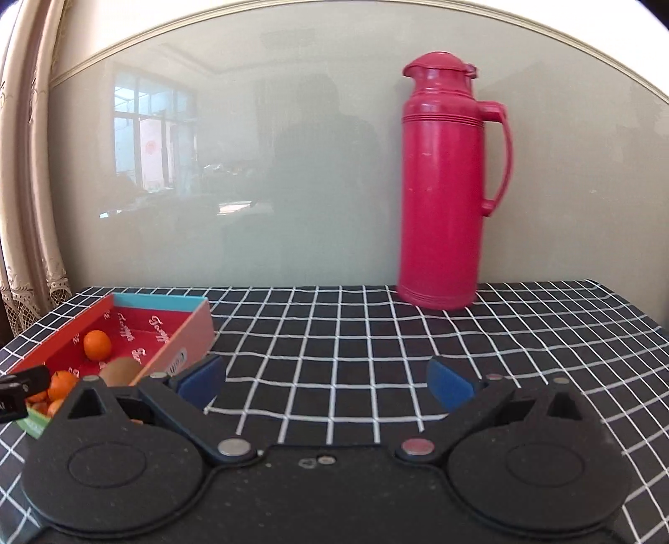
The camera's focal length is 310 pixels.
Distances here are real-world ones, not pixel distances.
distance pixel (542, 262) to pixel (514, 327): 0.252 metres
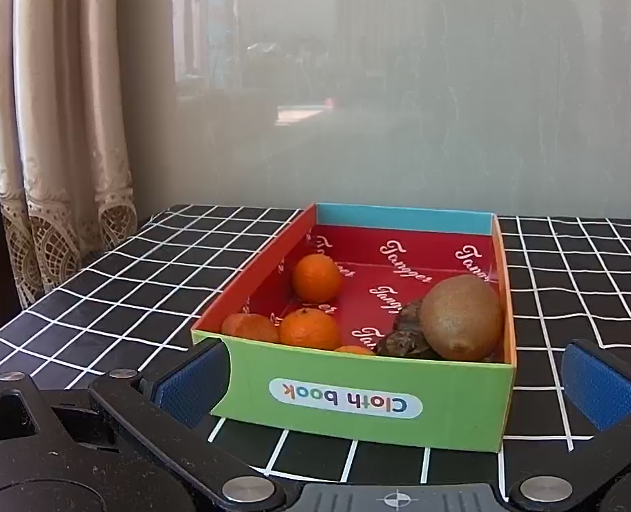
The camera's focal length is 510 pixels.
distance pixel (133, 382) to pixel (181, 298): 0.340 metres
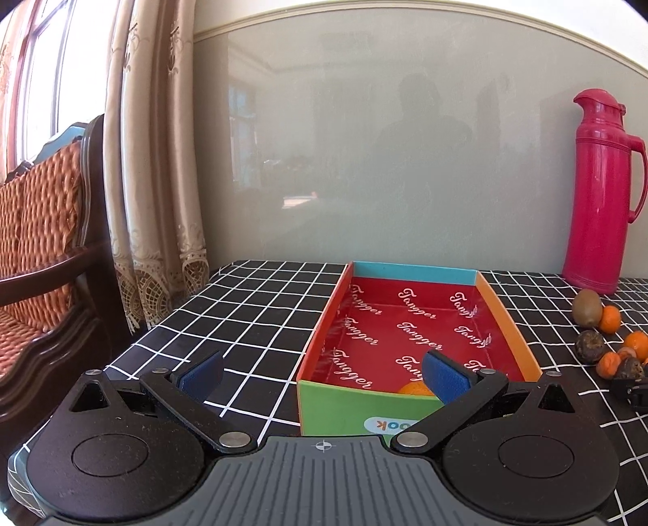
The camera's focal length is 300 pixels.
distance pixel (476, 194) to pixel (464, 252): 0.117 metres
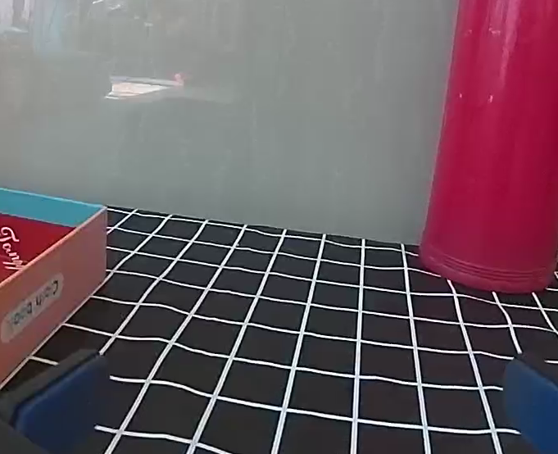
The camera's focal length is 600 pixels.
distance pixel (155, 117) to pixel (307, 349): 0.348 metres
